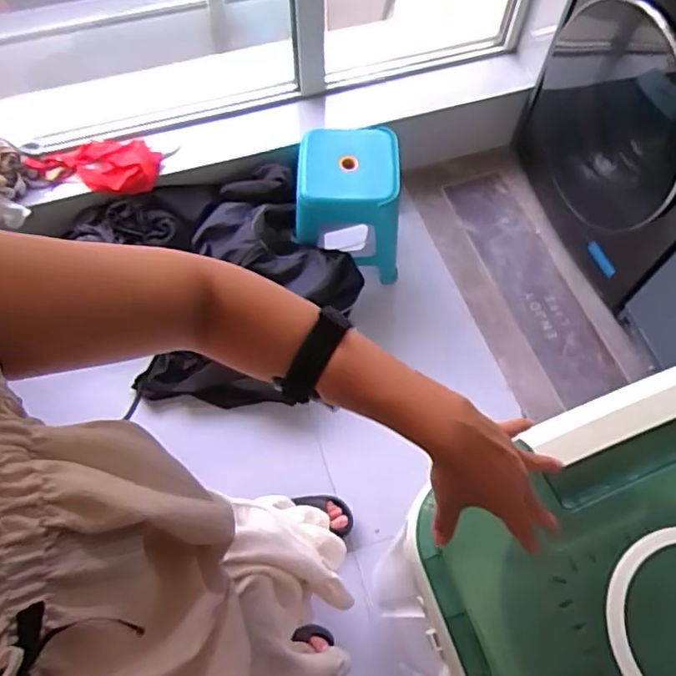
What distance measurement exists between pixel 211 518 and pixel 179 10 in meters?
1.71

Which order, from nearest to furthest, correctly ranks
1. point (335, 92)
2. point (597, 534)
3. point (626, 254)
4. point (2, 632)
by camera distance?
point (2, 632), point (597, 534), point (626, 254), point (335, 92)

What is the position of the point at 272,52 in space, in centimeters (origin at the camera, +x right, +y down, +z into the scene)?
(-18.0, -78.5, 163.0)

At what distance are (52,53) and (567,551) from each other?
1.84 m

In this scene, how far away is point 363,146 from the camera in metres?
1.42

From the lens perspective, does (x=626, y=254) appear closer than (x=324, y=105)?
Yes

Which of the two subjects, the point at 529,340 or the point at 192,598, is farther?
the point at 529,340

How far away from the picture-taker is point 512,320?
5.072 feet

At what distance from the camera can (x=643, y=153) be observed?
1.35 meters

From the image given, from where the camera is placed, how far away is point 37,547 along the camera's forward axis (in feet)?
0.78

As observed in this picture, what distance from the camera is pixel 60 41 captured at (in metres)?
1.67

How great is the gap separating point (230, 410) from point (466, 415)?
107.6 cm

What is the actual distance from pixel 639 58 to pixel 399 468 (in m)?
1.24

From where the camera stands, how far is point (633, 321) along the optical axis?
1.50 m

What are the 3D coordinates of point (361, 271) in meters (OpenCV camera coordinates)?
(0.061, -0.171, 1.526)

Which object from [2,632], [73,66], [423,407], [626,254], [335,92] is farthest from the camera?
[73,66]

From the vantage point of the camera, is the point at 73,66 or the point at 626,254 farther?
the point at 73,66

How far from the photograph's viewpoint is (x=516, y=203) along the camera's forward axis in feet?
5.42

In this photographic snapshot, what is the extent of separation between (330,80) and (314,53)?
88 millimetres

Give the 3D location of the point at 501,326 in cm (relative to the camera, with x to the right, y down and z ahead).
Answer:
(43.1, -3.0, 155.7)

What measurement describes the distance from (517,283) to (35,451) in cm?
155.1

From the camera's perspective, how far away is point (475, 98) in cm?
159.3

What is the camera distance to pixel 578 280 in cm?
162.8
